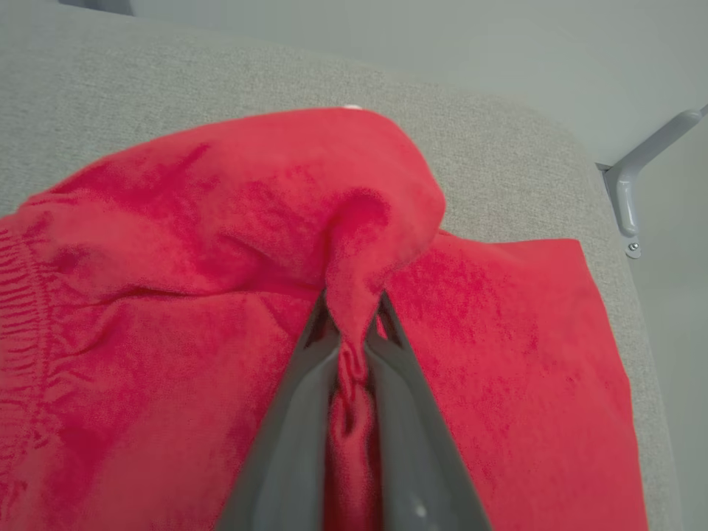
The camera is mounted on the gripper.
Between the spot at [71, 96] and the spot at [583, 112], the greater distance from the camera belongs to the spot at [583, 112].
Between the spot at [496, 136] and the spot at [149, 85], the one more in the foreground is the spot at [149, 85].
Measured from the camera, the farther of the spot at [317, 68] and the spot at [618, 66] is the spot at [618, 66].
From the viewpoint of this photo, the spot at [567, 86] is 602 millimeters away.
